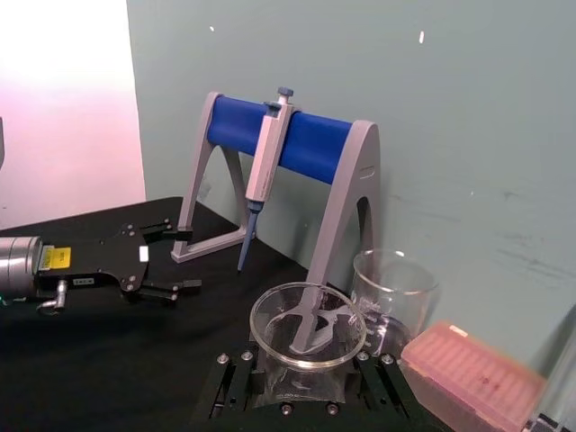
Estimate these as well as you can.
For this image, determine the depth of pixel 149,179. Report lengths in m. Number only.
1.057
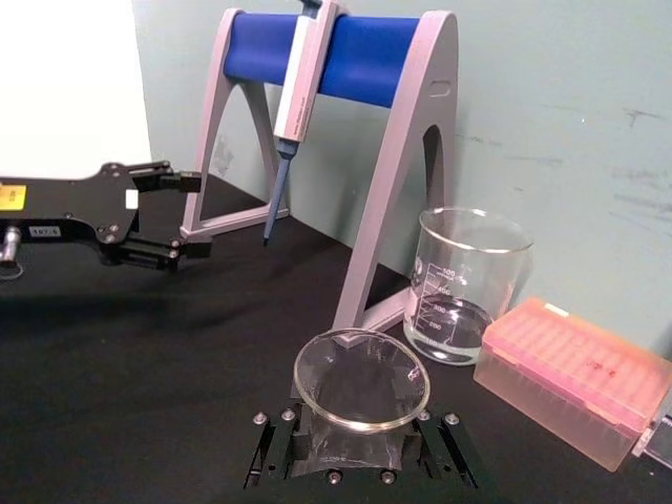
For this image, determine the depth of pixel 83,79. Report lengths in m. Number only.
0.863
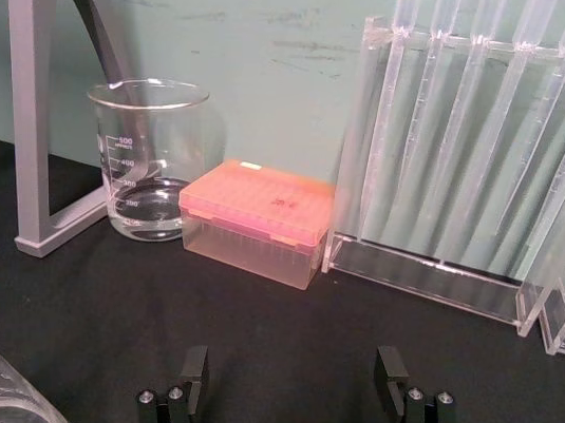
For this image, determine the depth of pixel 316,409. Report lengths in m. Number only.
0.226
